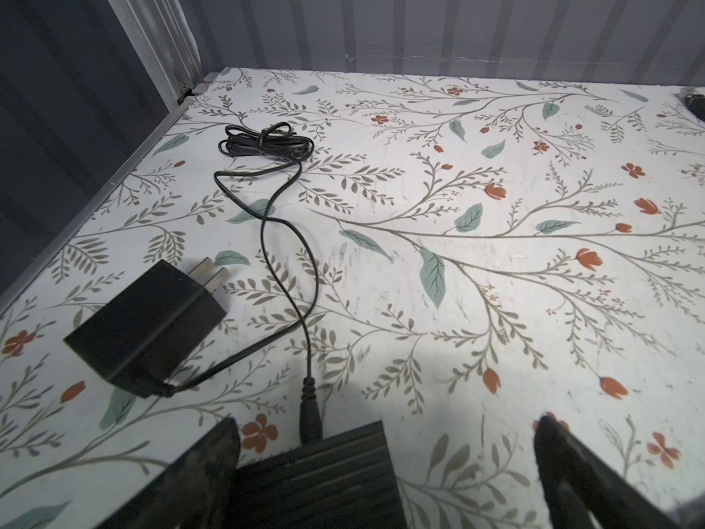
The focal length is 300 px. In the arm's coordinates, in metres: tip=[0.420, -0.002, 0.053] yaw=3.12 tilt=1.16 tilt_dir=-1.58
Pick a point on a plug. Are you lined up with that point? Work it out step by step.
Plug: pixel (137, 338)
Going straight down, the gripper lands at: (385, 458)
Gap right in the image ≈ -0.106 m
Gap up in the image ≈ 0.038 m
Image right, in the arm's axes = (cos(yaw), sin(yaw)) = (cos(3.12), sin(3.12)) = (-1.000, 0.022)
Image up, in the arm's axes = (-sin(yaw), cos(yaw)) = (-0.022, -1.000)
Move = gap right × image right + gap up × image up = -0.106 × (-1.000, 0.022) + 0.038 × (-0.022, -1.000) = (0.105, -0.040) m
Goal = tip + move = (0.420, -0.002) + (0.105, -0.040) = (0.525, -0.042) m
Length of the move = √(0.105² + (-0.040)²) = 0.112 m
Lined up (within 0.02 m)? 0.112 ≥ 0.02, so no
